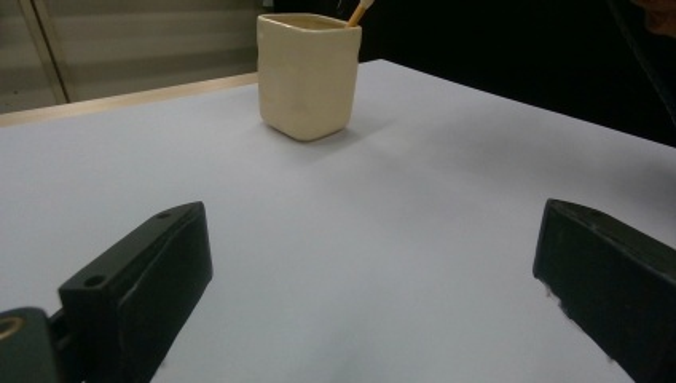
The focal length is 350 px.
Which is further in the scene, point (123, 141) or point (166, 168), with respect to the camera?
point (123, 141)

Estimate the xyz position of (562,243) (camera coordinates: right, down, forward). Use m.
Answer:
(0.053, 0.012, 0.082)

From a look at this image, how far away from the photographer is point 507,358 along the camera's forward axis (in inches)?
7.18

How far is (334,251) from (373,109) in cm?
27.7

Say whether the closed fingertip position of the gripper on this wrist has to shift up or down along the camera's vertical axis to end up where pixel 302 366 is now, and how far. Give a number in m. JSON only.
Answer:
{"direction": "down", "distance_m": 0.077}

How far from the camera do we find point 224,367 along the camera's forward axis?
0.163m

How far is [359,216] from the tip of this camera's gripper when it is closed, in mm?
157

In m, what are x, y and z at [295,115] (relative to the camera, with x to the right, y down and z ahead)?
(-0.042, -0.075, 0.342)

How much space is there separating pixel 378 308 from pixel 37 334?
17.1cm

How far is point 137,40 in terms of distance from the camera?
132.3 cm

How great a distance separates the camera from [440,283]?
22.2 cm

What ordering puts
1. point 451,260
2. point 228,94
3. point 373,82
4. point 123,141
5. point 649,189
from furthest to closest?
point 373,82, point 228,94, point 649,189, point 123,141, point 451,260

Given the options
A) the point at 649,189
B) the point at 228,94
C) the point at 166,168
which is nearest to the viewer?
the point at 166,168

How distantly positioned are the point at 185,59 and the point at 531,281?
5.296 feet

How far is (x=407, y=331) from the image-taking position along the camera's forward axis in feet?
0.623

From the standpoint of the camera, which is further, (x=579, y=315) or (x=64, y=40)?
(x=64, y=40)

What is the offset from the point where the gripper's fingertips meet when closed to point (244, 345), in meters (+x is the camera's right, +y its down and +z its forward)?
(-0.057, 0.070, 0.060)

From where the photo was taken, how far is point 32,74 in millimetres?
1138

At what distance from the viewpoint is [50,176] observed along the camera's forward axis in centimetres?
27.0

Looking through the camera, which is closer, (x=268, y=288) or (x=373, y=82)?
(x=268, y=288)

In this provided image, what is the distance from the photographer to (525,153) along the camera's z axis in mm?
398

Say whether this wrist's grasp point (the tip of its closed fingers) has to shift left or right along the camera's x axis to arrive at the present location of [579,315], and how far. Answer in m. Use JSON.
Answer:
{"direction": "right", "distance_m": 0.045}

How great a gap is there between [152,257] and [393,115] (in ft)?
1.363

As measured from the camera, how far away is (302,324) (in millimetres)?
187

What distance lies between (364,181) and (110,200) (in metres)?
0.202

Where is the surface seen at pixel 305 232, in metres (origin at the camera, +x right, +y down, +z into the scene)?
(-0.024, 0.029, 0.249)

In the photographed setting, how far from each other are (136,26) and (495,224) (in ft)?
4.918
